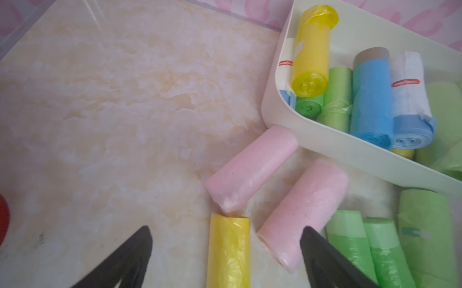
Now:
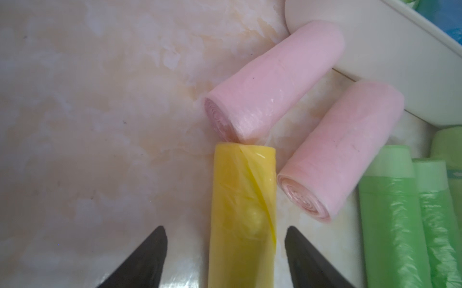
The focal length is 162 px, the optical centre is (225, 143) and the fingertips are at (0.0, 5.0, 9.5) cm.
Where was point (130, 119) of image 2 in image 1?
[158, 195]
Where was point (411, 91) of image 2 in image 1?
[362, 165]
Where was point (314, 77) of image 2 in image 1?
[276, 165]
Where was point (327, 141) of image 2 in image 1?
[288, 210]
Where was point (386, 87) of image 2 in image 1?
[332, 168]
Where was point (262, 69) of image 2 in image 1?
[238, 166]
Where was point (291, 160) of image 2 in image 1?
[265, 223]
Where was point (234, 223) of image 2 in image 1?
[219, 273]
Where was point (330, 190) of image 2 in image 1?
[287, 249]
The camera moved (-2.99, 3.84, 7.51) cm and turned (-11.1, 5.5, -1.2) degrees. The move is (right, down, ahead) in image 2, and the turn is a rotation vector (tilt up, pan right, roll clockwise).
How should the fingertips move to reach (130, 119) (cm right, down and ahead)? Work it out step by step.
In image 1: (158, 195)
Lens distortion: small, but non-square pixels can throw off triangulation
Depth by eye ~ 13.0 cm
Right of the camera = (x - centre x) * depth / focal length = (130 - 225) * 13.0 / 162 = -7.6 cm
Down from the camera = (y - centre y) * depth / focal length = (119 - 143) * 13.0 / 162 = -1.9 cm
From the fingertips = (right, down, depth) - fingertips = (-7.6, -1.9, 13.0) - (0.0, 5.0, 9.5) = (-7.6, -6.9, 3.5) cm
Between the fingers? no
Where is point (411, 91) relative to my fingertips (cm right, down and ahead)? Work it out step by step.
In image 1: (362, 165)
Lens distortion: small
Corrected for the turn = (362, 165) rotated by (11.1, -5.5, 1.2) degrees = (336, 135)
Disparity in x = 336 - 411 = -75 px
Pixels from centre = 336 - 225 = 111 px
Depth = (focal length * move right - pixels from centre * move ahead) / disparity = (162 * (-2.99) - 111 * 7.51) / (-75) = (-484.38 - 833.61) / (-75) = -1317.99 / (-75) = 17.6 cm
Right of the camera ~ 20.3 cm
Down from the camera ~ -5.3 cm
From the fingertips = (right, down, depth) - fingertips = (20.3, -5.3, 17.6) - (0.0, 5.0, 9.5) = (20.3, -10.3, 8.1) cm
Between the fingers? no
